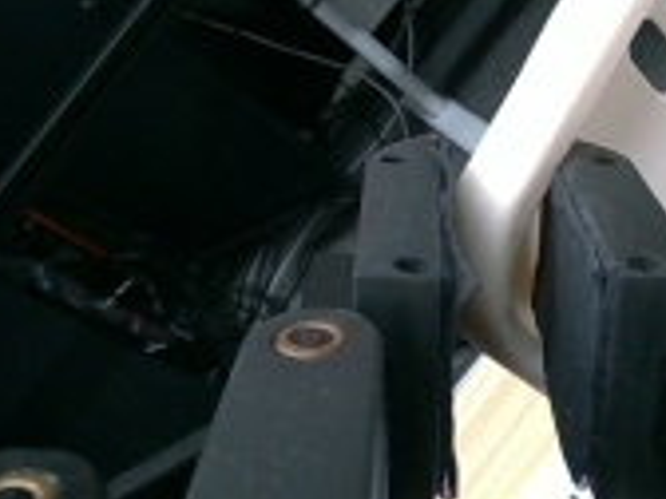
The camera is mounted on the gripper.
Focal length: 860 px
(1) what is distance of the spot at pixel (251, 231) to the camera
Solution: 6 ft
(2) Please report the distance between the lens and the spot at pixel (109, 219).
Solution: 6 ft
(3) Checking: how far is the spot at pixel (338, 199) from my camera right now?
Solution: 6 ft
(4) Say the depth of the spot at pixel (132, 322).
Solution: 6 ft
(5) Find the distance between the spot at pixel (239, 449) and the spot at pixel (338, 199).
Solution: 6 ft
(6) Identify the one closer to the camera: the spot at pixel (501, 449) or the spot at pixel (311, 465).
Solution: the spot at pixel (311, 465)
